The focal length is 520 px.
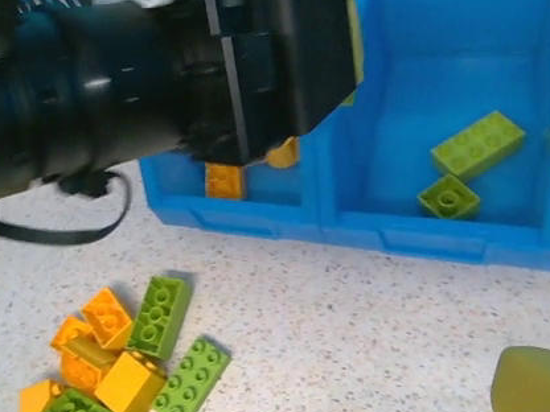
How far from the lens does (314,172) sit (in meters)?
0.364

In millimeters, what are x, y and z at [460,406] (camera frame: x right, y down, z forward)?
(118, 128, 348)

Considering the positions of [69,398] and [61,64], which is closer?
[61,64]

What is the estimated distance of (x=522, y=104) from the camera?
0.449 meters

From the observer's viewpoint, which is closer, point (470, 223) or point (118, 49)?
point (118, 49)

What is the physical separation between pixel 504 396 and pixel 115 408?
1.117ft

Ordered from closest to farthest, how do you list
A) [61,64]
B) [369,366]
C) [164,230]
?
1. [61,64]
2. [369,366]
3. [164,230]

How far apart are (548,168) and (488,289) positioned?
98mm

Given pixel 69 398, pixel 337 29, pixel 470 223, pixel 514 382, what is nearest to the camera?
pixel 514 382

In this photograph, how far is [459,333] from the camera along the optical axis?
372 millimetres

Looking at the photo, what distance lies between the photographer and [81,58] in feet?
0.487

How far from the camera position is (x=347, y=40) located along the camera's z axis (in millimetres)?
204

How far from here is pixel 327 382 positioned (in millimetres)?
378

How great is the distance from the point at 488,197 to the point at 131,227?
0.320 m

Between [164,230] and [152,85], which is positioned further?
[164,230]

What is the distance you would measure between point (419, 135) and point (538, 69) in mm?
107

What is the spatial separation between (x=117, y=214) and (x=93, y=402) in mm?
192

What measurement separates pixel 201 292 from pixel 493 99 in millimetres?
303

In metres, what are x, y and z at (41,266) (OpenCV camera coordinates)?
(-0.237, 0.061, 0.509)

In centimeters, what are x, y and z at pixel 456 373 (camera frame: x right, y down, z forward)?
(12.0, 11.1, 35.9)

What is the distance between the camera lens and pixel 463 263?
0.396 metres

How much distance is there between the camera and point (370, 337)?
38.6 centimetres

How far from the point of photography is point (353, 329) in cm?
39.2
